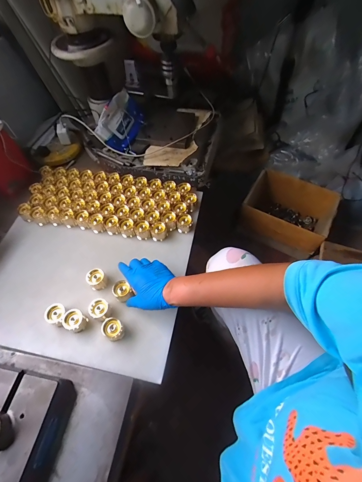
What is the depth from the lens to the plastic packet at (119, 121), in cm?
77.9
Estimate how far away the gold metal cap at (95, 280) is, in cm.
57.8
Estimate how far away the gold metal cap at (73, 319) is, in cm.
53.2
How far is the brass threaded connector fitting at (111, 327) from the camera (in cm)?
51.7
